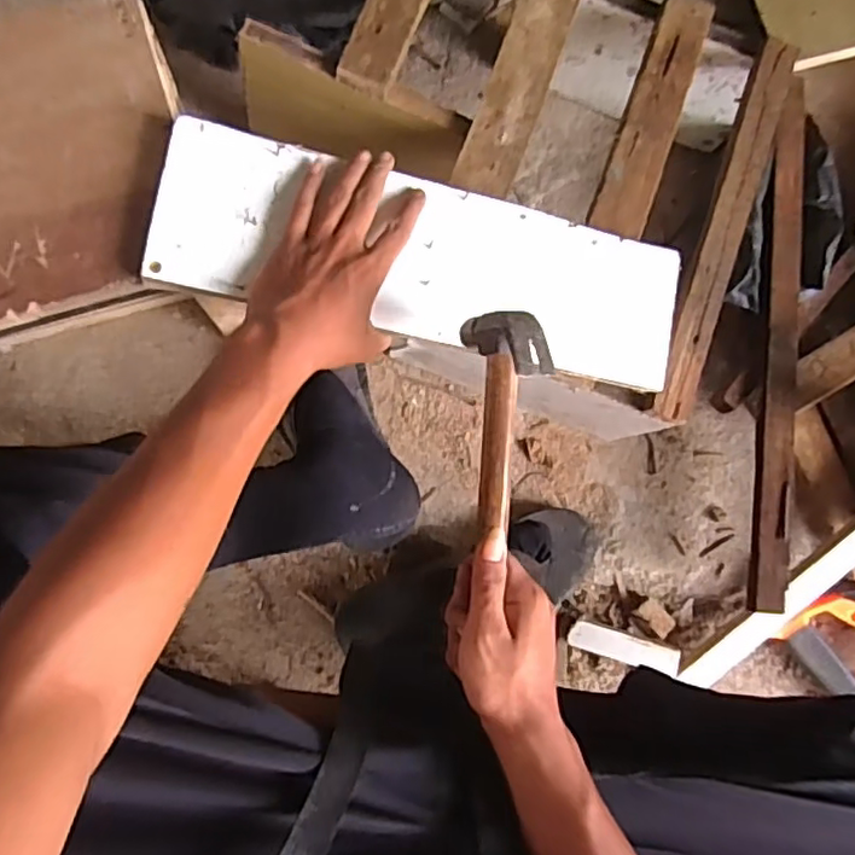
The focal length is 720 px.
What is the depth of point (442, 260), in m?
0.531
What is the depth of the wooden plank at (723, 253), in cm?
61.2
